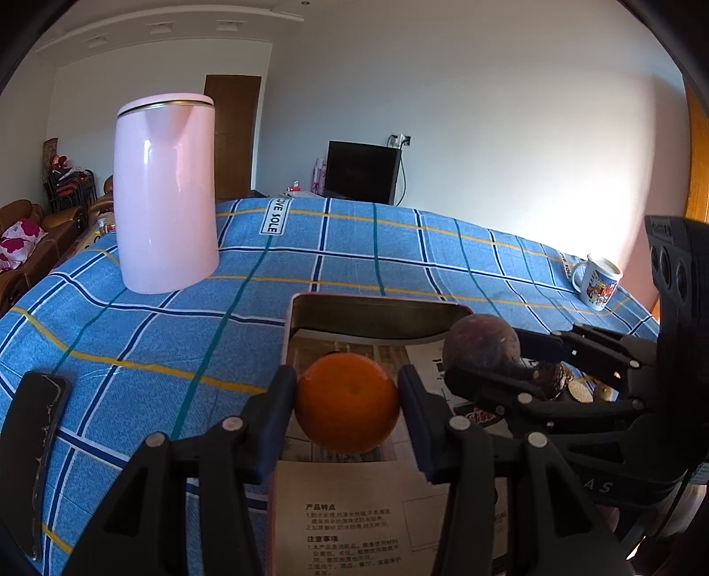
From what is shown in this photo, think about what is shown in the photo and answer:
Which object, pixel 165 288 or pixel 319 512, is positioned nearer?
pixel 319 512

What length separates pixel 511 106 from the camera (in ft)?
2.98

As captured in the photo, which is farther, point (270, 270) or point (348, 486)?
point (270, 270)

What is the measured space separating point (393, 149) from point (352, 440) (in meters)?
1.68

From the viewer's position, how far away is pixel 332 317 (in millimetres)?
219

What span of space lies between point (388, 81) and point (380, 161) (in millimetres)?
719

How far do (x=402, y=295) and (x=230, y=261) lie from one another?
8.86 inches

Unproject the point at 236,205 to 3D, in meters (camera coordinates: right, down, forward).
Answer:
(-0.182, -0.161, 0.402)

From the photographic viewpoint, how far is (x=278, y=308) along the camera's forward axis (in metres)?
0.26

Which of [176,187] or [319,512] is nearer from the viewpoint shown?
[319,512]

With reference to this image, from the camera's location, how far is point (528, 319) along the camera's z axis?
1.026 feet

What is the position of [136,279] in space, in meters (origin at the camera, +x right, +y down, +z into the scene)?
(-0.239, -0.027, 0.239)

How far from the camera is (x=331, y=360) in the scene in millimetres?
114

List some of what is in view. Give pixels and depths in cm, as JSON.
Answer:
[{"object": "pink-rimmed tray", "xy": [377, 306], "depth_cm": 21.5}, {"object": "pink kettle", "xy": [165, 195], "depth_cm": 21.3}]

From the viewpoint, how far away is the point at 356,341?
0.23 metres

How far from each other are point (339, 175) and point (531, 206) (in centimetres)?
139.7

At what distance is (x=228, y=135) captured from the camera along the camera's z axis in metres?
3.25

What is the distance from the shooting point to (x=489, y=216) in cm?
124.4
